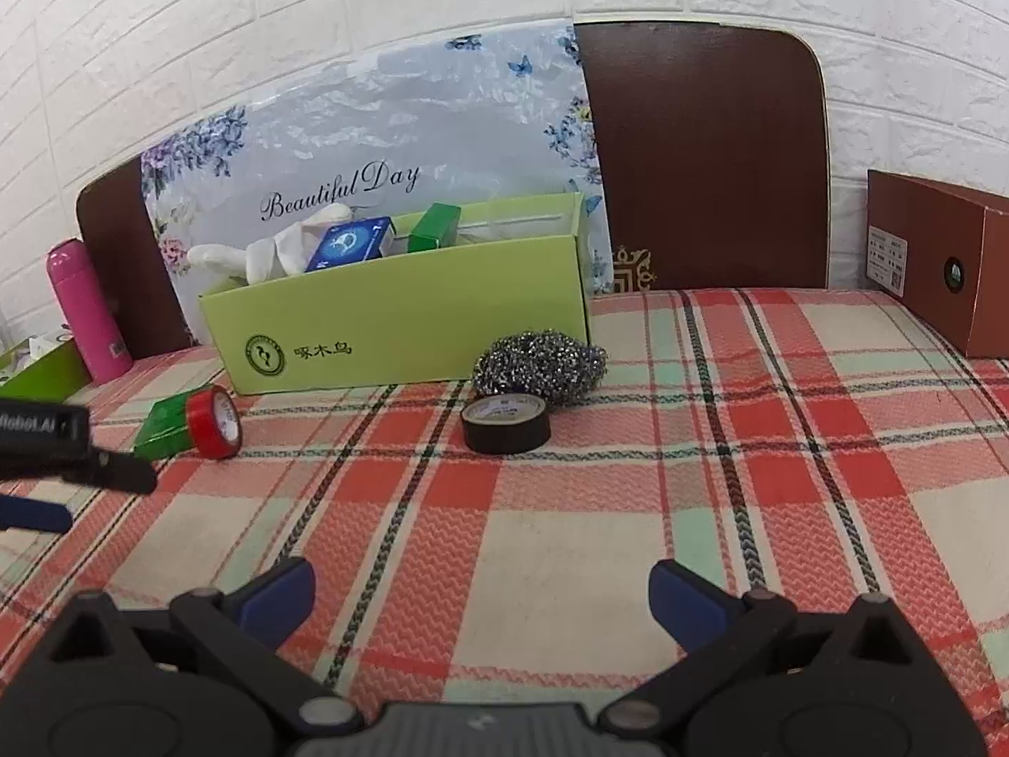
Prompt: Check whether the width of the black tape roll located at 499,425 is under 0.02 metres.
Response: No.

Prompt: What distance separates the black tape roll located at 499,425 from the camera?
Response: 0.262 metres.

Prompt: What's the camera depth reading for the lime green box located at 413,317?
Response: 0.320 metres.

